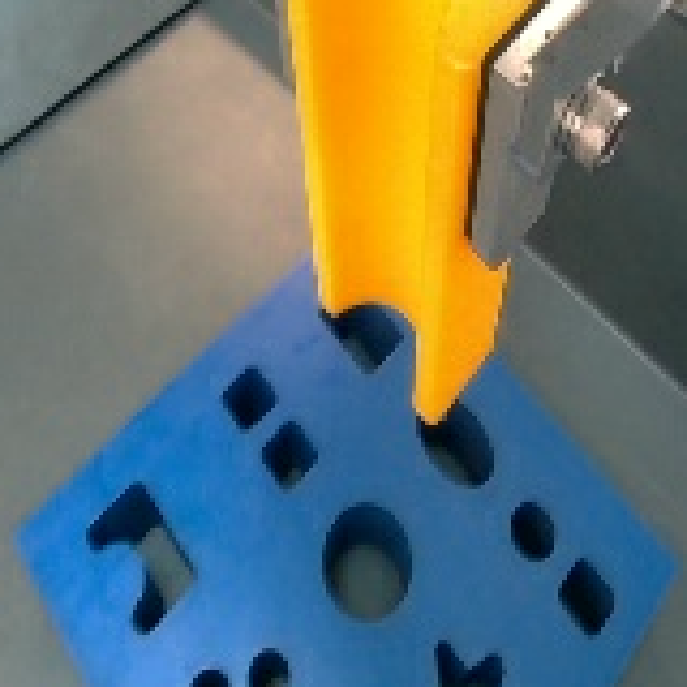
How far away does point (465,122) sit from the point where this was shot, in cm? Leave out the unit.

11.2

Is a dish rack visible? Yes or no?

No.

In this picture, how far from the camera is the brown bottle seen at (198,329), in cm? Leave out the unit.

Not visible.

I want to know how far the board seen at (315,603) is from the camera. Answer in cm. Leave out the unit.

31.9

